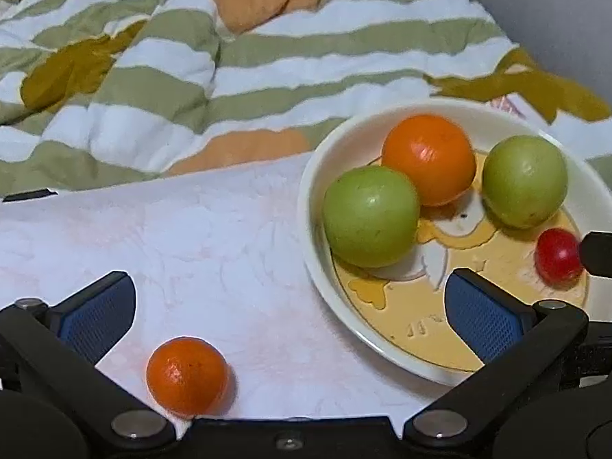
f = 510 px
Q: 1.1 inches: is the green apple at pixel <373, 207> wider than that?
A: yes
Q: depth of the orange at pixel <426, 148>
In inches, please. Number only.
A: 11.2
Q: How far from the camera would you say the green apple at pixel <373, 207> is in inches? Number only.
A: 9.7
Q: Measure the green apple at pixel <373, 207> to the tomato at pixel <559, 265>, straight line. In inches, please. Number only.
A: 4.6
